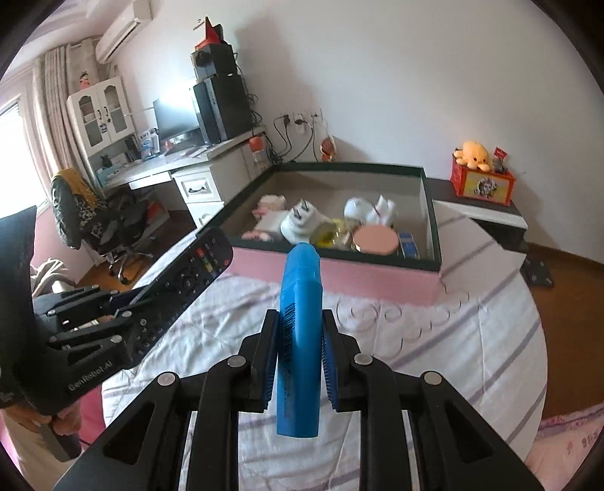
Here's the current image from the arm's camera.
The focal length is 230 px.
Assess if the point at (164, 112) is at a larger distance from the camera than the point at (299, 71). yes
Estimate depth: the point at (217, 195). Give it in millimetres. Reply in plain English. That's 1046 millimeters.
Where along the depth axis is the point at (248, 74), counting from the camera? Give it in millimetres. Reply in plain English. Approximately 1042 millimeters.
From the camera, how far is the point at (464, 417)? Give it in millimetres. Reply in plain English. I'd estimate 42 millimeters.
